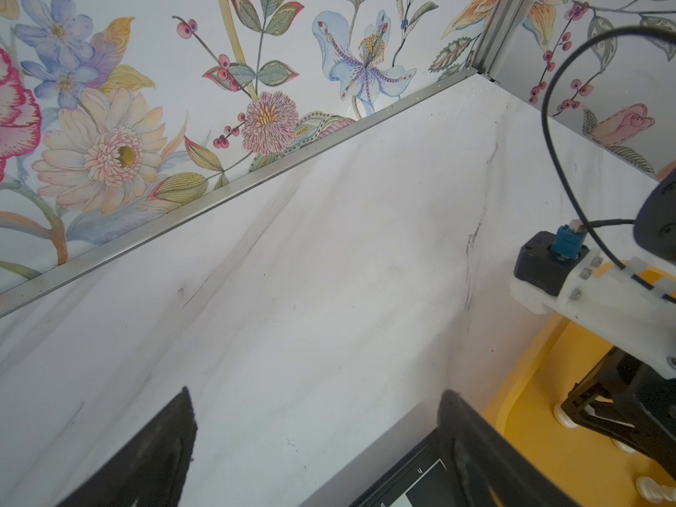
If you measured from the camera, how much farther would the spot at (402,98) be than the spot at (242,50)? Report lengths in millimetres. Reply in plain English.
That's about 216 mm.
What's the depth to the spot at (13,143)? Report lengths in millimetres. Reply in plain English.
226 mm or so.
Give me the range from the camera to the spot at (295,286). Report lengths in millimetres. Reply in plain English.
307 mm.
Identify whichever of the spot at (603,460) and the spot at (585,99) lies farther from the camera. Reply in plain English.
The farther one is the spot at (585,99).
How far from the spot at (295,286) is the spot at (80,342)? Report lengths in millimetres. Reply in plain English.
~213 mm
What's the distance to the spot at (80,342) from the camera position? Report lengths in millimetres. Reply in plain English.
Around 260 mm.
